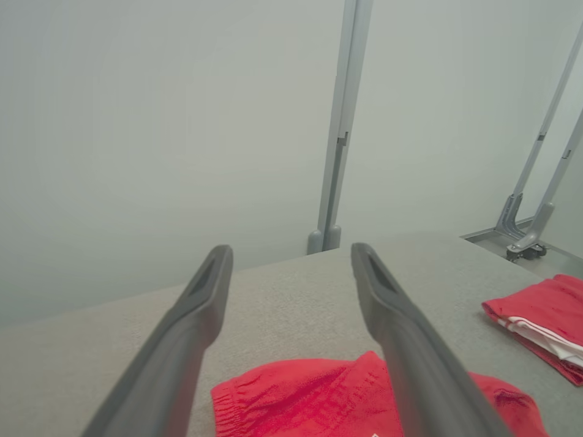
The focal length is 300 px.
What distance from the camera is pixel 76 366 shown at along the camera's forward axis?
0.263 m

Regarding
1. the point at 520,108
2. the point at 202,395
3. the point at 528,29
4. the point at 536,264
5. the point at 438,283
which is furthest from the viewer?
the point at 536,264

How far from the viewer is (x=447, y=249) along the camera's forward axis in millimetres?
559

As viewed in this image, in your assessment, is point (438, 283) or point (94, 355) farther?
point (438, 283)

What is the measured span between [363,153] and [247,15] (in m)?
0.432

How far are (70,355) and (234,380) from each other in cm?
17.4

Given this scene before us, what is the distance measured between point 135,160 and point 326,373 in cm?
51.8

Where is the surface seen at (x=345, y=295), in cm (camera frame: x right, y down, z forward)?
(7.0, 10.1, 38.5)

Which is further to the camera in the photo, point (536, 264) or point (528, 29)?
point (536, 264)

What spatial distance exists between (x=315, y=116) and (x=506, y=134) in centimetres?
86.2

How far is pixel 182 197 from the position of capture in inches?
25.21

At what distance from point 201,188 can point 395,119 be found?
0.551 metres

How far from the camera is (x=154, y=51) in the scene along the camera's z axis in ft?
1.679

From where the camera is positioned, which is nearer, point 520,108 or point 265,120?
point 265,120

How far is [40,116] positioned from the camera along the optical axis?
0.475m

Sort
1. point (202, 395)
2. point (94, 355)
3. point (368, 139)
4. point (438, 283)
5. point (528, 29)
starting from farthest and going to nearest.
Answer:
point (528, 29), point (368, 139), point (438, 283), point (94, 355), point (202, 395)

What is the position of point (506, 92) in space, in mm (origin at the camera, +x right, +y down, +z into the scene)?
(733, -431, 1007)

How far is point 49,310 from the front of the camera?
598mm

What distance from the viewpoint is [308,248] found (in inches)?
34.50

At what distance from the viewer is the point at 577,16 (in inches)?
40.15

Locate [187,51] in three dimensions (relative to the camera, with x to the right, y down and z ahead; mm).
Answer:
(-182, -291, 534)

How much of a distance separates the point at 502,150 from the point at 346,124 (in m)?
0.785

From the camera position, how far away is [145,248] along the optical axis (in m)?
0.649
